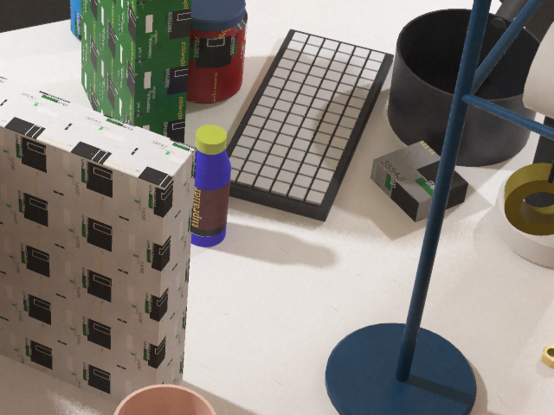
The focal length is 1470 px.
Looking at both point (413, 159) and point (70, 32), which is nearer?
point (413, 159)

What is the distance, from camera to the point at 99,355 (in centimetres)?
129.9

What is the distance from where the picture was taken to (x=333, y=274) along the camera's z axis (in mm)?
1480

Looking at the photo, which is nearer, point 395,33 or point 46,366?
point 46,366

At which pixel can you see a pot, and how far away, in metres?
[439,67], 1.727 metres

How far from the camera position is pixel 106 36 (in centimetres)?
151.3

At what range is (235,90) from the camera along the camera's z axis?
1.667m

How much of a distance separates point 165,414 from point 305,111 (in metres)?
0.513

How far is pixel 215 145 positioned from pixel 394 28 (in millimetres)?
471

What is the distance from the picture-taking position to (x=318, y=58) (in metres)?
1.717

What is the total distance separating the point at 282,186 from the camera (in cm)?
154.6

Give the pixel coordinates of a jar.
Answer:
[216,49]

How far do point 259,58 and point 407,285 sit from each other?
39.5 centimetres

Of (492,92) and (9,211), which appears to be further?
(492,92)

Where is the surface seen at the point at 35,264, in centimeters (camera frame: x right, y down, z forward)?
(-20.7, 4.9, 126.0)

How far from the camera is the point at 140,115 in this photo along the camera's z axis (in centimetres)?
146.5

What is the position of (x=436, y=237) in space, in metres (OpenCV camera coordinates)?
(0.135, 0.025, 1.238)

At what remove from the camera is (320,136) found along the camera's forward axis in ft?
5.289

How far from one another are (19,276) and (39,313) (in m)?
0.042
